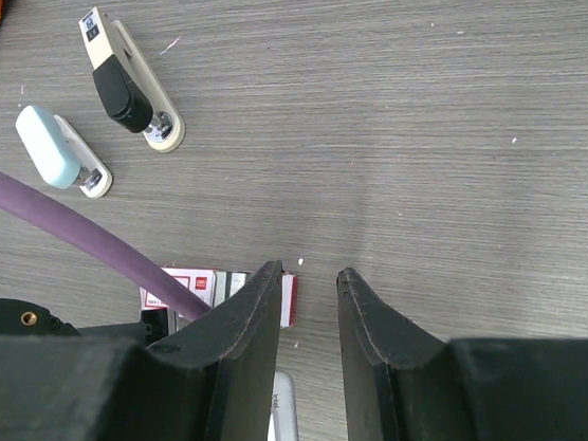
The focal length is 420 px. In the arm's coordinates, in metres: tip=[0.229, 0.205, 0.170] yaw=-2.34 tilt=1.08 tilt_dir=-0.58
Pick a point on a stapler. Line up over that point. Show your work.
Stapler: at (136, 102)
Where the gripper would land: (386, 286)
Error right in the image: about -0.177 m
Error up in the image: about 0.139 m
Image right, in the arm's axes = (cos(yaw), sin(yaw)) = (cos(-2.34), sin(-2.34)) = (-0.696, -0.718)
Image up, in the arm's axes = (-sin(yaw), cos(yaw)) = (0.718, -0.696)
Move = error right * image right + error up * image up = -0.177 * (-0.696, -0.718) + 0.139 * (0.718, -0.696) = (0.223, 0.030) m
Target = tip + move = (0.229, 0.205) + (0.223, 0.030) = (0.452, 0.235) m
Distance to move = sqrt(0.223^2 + 0.030^2) = 0.225 m
Lined up already (within 0.02 m)? 0.225 >= 0.02, so no
